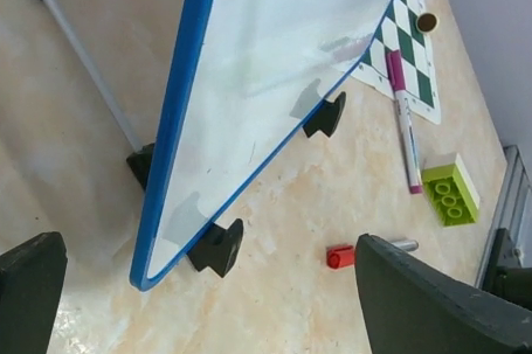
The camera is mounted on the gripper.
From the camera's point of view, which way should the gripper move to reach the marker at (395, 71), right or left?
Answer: right
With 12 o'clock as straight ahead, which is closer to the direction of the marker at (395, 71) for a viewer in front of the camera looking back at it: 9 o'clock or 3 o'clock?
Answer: 9 o'clock
